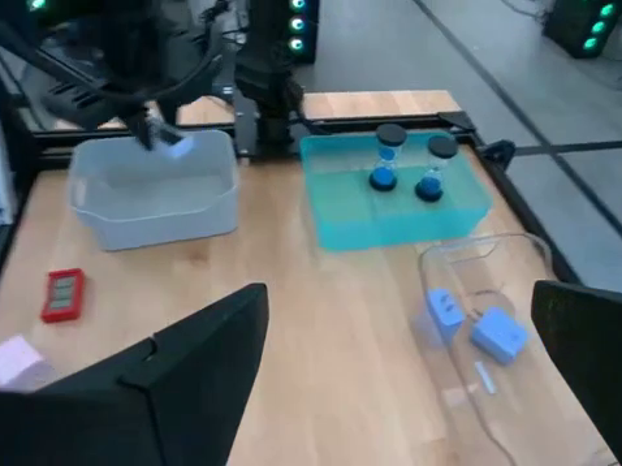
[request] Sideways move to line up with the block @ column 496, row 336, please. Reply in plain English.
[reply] Measured left/right from the fingertips, the block @ column 496, row 336 sits 144 mm right.
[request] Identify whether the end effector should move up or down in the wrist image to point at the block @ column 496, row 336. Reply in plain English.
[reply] For pointing at the block @ column 496, row 336, the required shift in the wrist image is down.
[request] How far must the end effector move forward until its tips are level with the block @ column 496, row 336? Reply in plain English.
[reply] The forward distance from the fingertips along the gripper's axis to the block @ column 496, row 336 is 329 mm.
